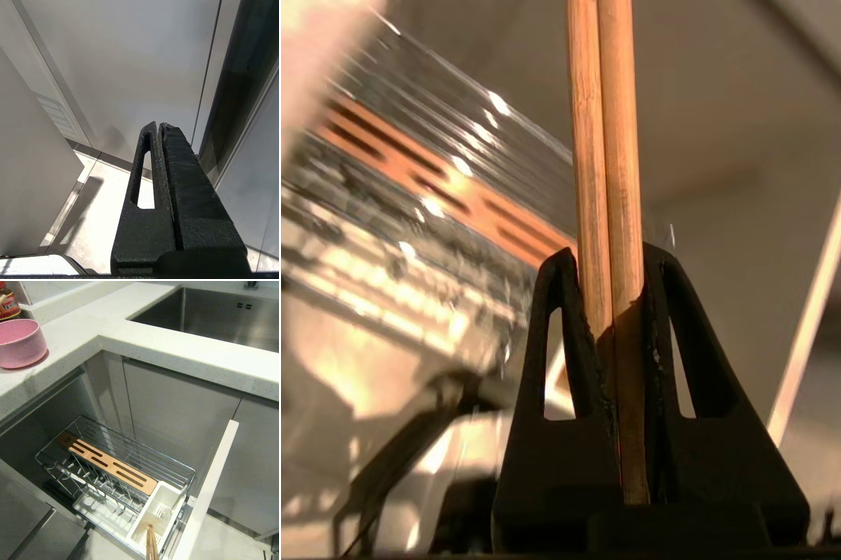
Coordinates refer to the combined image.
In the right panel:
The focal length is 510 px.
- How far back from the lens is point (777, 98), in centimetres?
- Seen from the camera, point (777, 98) lies at a depth of 49.0 cm.
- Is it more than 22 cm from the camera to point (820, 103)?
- Yes.
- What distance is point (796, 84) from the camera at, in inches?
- In camera coordinates, point (796, 84) has a depth of 18.3 in.
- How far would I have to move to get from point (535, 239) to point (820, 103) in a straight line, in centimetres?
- Straight-line distance, point (535, 239) to point (820, 103): 30.9 cm.
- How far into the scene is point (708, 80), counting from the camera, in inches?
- Looking through the camera, point (708, 80) is about 19.6 in away.
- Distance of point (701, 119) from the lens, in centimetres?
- The camera is separated from point (701, 119) by 55.7 cm.
